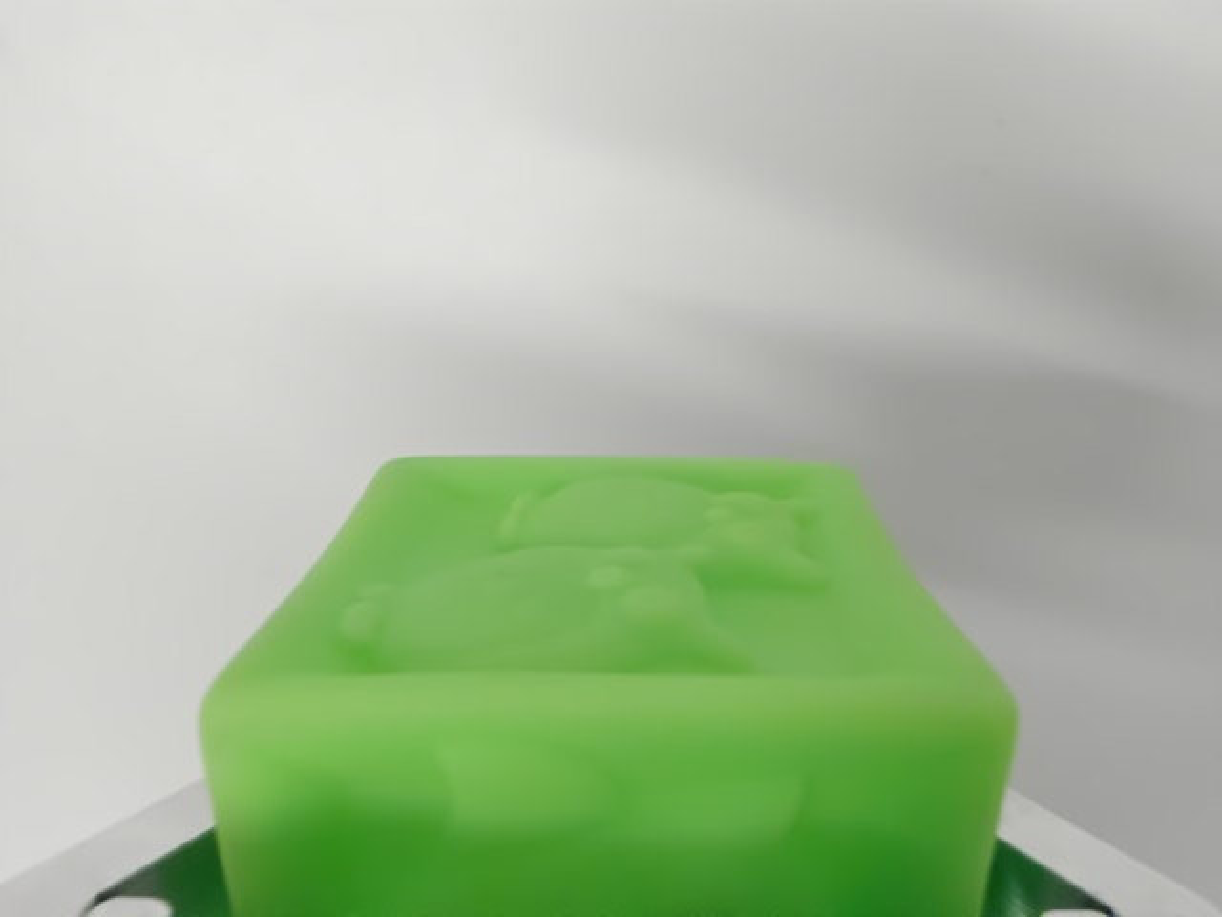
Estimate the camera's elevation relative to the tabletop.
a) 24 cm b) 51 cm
a)
